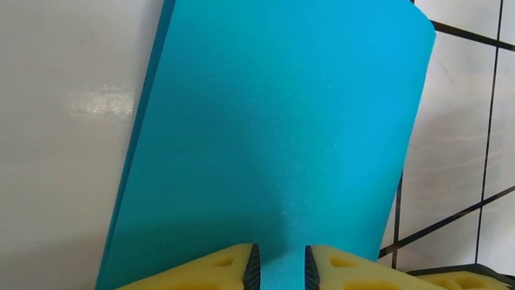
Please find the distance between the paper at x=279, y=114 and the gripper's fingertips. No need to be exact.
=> 4 cm.
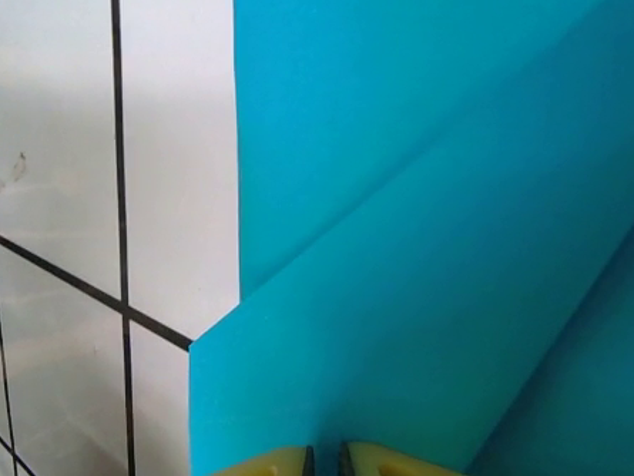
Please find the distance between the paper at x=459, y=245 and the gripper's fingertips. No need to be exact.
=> 5 cm.
